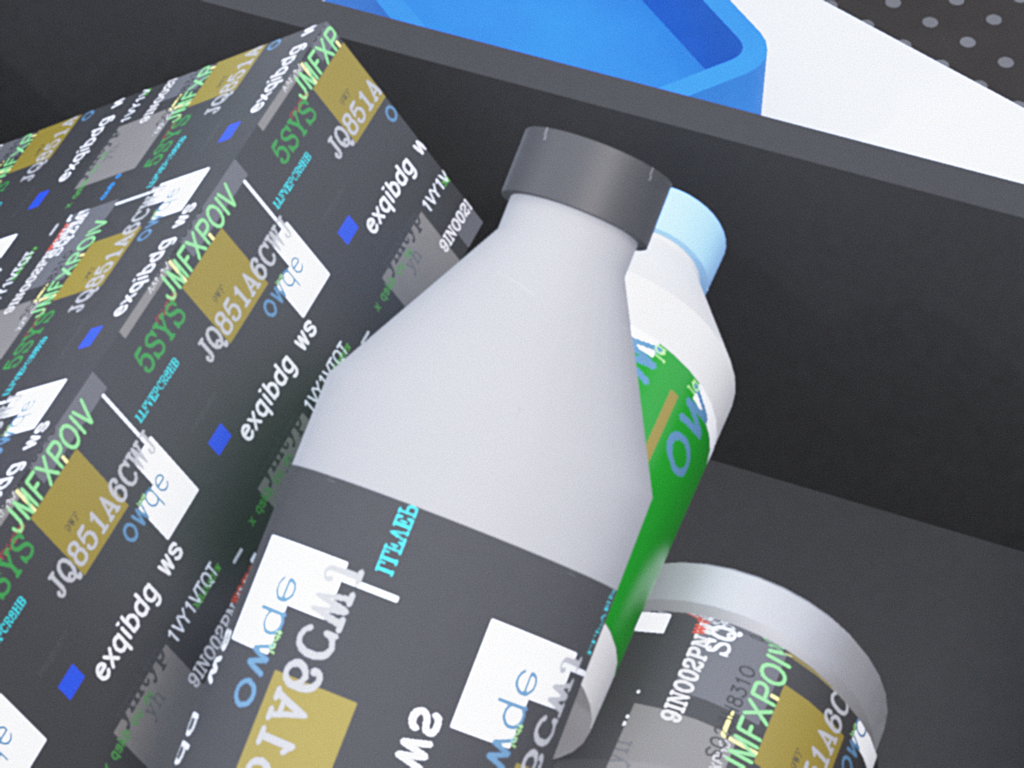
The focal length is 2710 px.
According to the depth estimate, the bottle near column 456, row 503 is 0.48 m from the camera.
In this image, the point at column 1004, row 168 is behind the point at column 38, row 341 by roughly 0.23 m.
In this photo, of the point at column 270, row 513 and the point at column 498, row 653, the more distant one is the point at column 270, row 513.
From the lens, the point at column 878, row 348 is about 0.68 m away.
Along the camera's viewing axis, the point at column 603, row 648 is 0.56 m out.
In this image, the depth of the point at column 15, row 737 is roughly 0.52 m.
